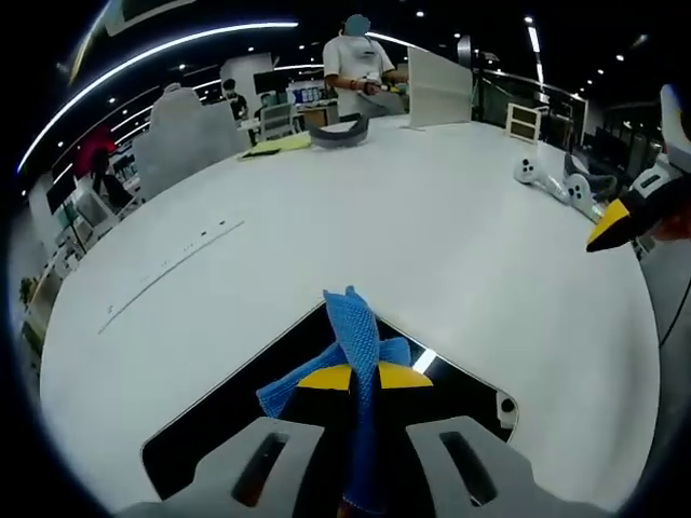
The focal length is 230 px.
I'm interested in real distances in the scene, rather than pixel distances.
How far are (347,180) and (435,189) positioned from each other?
14.4 cm

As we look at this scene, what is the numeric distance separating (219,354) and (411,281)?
0.545ft

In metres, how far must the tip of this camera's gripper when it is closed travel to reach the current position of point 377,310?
0.048

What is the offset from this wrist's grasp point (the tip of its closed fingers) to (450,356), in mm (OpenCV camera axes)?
(64, 10, 8)

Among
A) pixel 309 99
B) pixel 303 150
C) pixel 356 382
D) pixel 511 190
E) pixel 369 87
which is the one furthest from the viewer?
pixel 309 99

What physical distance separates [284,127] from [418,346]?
10.523ft

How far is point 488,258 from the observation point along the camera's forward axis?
19.7 centimetres

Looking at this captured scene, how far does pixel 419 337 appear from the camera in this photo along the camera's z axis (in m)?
0.146

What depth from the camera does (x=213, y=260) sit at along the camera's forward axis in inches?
9.02

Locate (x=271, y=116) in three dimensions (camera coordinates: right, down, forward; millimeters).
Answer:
(-1094, -1884, 2305)

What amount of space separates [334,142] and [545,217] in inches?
19.86

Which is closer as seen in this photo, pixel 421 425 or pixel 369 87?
pixel 421 425

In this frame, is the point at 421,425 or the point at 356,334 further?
the point at 356,334

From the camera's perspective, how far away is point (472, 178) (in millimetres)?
351

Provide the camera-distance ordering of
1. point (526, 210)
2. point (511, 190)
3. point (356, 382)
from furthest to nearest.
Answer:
point (511, 190), point (526, 210), point (356, 382)

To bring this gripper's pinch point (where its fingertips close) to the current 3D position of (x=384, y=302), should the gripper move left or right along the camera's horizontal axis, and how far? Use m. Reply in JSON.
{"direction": "right", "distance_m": 0.023}

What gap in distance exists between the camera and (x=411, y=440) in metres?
0.049

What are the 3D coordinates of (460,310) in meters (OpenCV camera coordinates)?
(0.078, 0.035, 0.159)

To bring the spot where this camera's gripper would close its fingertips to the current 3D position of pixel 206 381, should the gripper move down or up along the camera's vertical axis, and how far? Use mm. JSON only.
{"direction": "down", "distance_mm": 35}

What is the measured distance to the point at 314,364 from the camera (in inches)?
4.44

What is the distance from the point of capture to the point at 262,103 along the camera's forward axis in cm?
307.9

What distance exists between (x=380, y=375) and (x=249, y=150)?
0.843m

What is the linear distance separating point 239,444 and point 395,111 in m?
1.622

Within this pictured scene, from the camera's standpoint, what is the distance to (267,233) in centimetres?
25.8

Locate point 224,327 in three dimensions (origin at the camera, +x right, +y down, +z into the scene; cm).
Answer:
(-11.0, 5.2, 16.0)

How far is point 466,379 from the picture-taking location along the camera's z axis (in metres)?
0.114

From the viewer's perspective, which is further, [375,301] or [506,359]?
[375,301]
